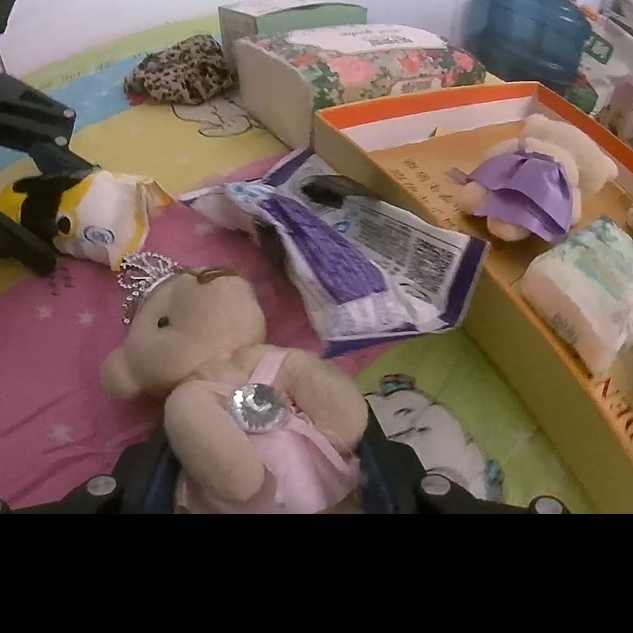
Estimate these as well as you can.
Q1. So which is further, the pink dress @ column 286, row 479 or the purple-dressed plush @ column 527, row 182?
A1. the purple-dressed plush

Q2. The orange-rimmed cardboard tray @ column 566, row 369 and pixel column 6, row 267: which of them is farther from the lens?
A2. pixel column 6, row 267

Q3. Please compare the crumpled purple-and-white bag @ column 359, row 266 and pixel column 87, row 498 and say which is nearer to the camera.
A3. pixel column 87, row 498

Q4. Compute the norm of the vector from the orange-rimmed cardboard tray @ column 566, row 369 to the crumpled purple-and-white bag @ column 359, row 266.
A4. approx. 7.6 centimeters

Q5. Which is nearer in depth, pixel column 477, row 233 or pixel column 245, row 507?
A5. pixel column 245, row 507

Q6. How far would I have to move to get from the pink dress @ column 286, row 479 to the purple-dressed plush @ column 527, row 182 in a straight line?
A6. approx. 16.2 centimeters

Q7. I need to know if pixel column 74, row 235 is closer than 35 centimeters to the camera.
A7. yes

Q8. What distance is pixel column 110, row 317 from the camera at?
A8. approx. 14.5 centimeters

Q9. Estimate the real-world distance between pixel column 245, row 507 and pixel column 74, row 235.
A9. approx. 13.6 centimeters

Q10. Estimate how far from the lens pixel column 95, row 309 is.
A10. approx. 14.7 centimeters

